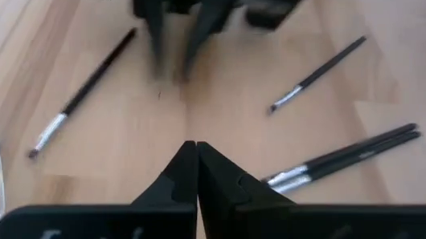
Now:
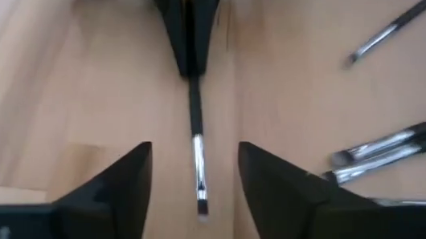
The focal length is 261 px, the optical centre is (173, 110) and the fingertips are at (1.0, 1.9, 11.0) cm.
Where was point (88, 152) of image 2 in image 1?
[63, 183]
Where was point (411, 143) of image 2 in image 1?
[306, 174]
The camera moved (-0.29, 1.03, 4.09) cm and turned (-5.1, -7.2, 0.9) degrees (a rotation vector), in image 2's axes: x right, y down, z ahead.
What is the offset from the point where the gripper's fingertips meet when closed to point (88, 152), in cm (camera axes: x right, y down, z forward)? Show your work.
Same point in image 1: (63, 183)
Lens distortion: small
Without the rotation = (63, 183) rotated by (5.1, 7.2, -0.9) degrees = (103, 157)
Shift in x = 103 - 88 = 15 px
Pixels from centre = 103 - 173 = -70 px
Depth = (focal length × move right - pixels from centre × move ahead) / shift = (261 × (-0.29) - (-70) × 4.09) / 15 = (-75.69 - (-286.3)) / 15 = 210.61 / 15 = 14.0 cm
Right of the camera = (x - centre x) × depth / focal length = (88 - 173) × 14.0 / 261 = -4.6 cm
Down from the camera = (y - centre y) × depth / focal length = (152 - 110) × 14.0 / 261 = 2.3 cm
Offset = (right, down, depth) - fingertips = (-4.6, 2.3, 14.0) - (1.0, 1.9, 11.0) = (-5.6, 0.4, 3.0) cm
Between the fingers? no
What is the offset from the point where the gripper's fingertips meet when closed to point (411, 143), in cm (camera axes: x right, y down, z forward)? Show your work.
Same point in image 1: (306, 174)
Lens distortion: small
Without the rotation = (306, 174) rotated by (5.1, 7.2, -0.9) degrees = (348, 151)
Shift in x = 348 - 411 = -63 px
Pixels from centre = 348 - 173 = 175 px
Depth = (focal length × move right - pixels from centre × move ahead) / shift = (261 × (-0.29) - 175 × 4.09) / (-63) = (-75.69 - 715.75) / (-63) = -791.44 / (-63) = 12.6 cm
Right of the camera ≈ 11.6 cm
Down from the camera ≈ 1.7 cm
Offset = (right, down, depth) - fingertips = (11.6, 1.7, 12.6) - (1.0, 1.9, 11.0) = (10.6, -0.2, 1.6) cm
Between the fingers? no
